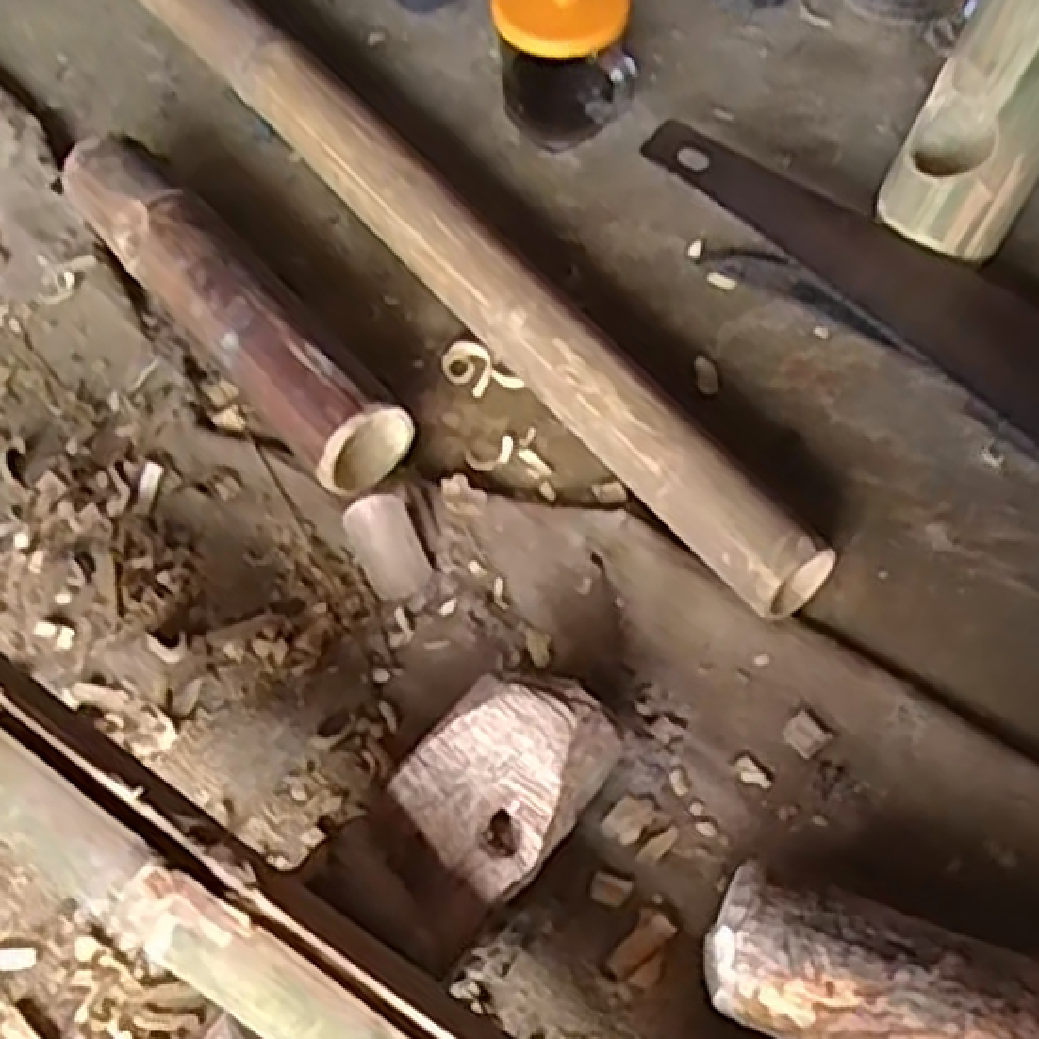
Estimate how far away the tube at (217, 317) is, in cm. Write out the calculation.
Edges: (71, 148), (389, 479)
Real size ~ 25.2 cm
Size in the image = sqrt((389 - 71)**2 + (479 - 148)**2) = 459 px
Focal length ~ 1230 px
Depth = focal length * real size / size in the image = 1230 * 25.2 / 459 = 67.5 cm
